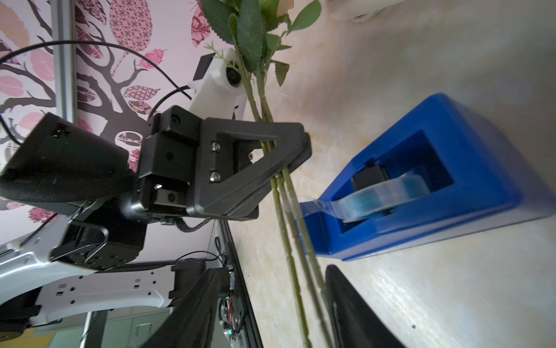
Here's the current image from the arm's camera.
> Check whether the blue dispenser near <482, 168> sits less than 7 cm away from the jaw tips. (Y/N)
N
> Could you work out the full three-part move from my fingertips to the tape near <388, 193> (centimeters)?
6.5 to the right; 2.7 up; 3.0 forward
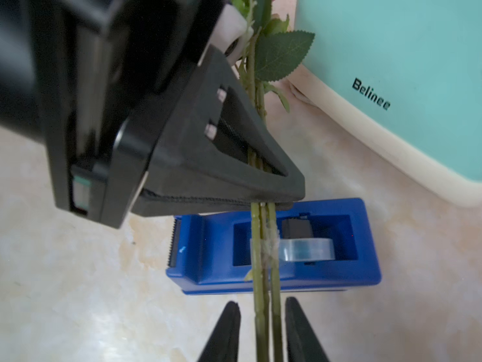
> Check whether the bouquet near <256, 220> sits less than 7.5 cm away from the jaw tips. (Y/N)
Y
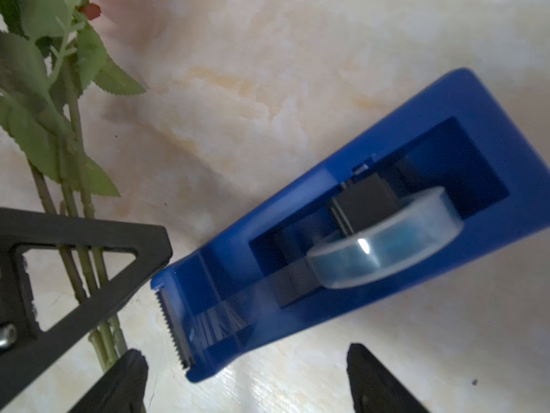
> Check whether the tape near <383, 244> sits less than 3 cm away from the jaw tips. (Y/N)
N
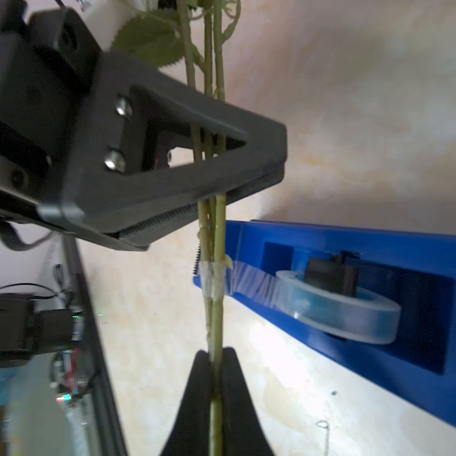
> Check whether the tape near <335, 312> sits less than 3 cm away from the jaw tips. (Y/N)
N
